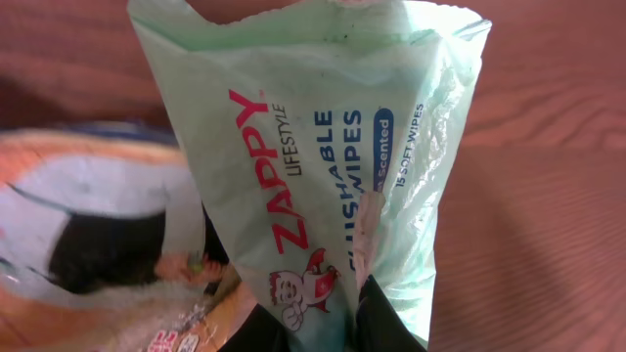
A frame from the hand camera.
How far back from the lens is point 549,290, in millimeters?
239 mm.
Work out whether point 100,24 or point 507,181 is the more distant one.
Point 507,181.
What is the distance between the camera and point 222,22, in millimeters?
161 mm.
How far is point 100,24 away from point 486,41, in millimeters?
264 mm.
